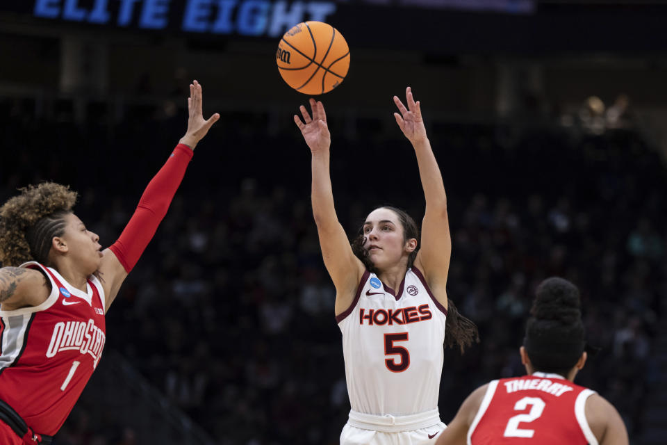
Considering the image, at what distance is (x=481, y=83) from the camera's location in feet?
150

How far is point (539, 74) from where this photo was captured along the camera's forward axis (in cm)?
4519

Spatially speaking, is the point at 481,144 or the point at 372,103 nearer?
the point at 481,144

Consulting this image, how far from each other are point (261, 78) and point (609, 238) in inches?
546

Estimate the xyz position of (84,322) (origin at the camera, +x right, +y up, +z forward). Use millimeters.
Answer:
(-1148, -460, 7699)

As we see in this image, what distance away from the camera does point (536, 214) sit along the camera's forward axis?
3269 centimetres

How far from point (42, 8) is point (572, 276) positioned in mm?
10038

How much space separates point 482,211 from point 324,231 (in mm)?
23660

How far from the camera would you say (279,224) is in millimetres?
30031

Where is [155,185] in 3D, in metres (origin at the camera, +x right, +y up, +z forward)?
(-0.95, 0.20, 8.98)

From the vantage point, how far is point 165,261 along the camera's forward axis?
27187mm

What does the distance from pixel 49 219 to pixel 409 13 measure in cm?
2505

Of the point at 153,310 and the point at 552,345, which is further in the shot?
the point at 153,310

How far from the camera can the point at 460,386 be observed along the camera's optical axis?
80.9ft

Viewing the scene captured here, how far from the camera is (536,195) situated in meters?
34.0

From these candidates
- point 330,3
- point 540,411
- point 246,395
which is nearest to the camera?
point 540,411

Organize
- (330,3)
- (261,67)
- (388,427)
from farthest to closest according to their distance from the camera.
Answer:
(261,67) > (330,3) > (388,427)

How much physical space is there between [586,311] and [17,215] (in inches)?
824

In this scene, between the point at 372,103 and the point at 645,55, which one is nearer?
the point at 645,55

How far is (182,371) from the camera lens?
24375 millimetres

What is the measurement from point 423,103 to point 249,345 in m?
22.1

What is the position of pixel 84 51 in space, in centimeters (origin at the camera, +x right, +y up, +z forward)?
(-545, 375, 3656)

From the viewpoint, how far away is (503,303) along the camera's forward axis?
92.6ft
